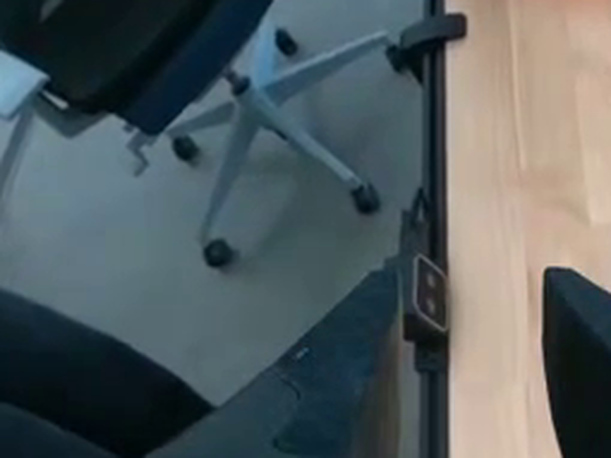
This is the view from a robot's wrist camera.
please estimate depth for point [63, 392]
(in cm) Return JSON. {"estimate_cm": 94.7}
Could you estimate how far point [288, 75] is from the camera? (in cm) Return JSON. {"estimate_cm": 183.4}
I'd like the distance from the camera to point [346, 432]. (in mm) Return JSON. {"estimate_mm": 64}
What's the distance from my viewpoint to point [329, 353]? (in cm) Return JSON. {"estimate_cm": 7.9}
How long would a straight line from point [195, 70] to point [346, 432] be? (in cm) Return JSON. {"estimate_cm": 136.9}
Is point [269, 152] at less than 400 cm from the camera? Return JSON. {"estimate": true}
